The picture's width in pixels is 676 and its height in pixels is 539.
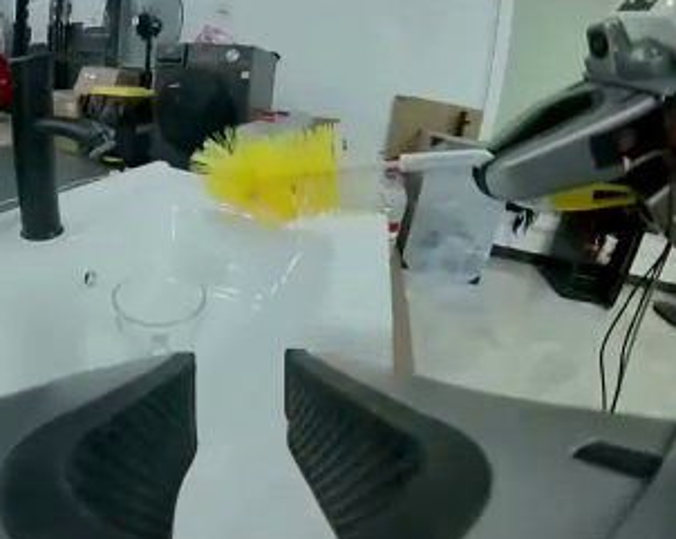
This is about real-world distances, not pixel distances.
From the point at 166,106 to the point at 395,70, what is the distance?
155.8 centimetres

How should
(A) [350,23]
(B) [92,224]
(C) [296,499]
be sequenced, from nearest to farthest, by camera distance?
(C) [296,499]
(B) [92,224]
(A) [350,23]

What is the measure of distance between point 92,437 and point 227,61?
6.104ft

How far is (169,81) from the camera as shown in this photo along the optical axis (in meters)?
1.518

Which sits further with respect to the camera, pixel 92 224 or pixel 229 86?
pixel 229 86

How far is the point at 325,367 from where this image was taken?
100 mm

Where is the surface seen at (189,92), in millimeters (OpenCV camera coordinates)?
(-783, -960, 1538)

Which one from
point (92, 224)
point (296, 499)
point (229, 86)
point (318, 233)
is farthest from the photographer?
point (229, 86)

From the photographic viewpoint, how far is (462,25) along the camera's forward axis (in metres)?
1.978

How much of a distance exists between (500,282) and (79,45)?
4.271 meters

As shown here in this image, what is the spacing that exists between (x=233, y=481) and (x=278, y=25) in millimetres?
2575

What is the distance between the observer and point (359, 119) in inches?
89.14

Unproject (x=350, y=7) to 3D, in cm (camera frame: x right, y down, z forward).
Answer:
(18.5, -175.8, 191.8)

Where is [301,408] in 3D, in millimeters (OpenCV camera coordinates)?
(-10, 42, 102)

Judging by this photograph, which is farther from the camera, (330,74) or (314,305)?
(330,74)

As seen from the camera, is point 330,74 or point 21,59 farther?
point 330,74

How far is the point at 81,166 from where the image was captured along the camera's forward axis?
181.9 centimetres

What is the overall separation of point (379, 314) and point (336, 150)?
16.6 cm

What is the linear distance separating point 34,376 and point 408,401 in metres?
0.218

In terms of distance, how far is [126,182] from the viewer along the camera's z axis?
0.414 m

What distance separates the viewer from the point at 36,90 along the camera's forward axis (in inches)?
7.34

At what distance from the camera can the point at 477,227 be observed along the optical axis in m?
2.059

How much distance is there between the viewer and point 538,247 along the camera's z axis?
258.1 centimetres
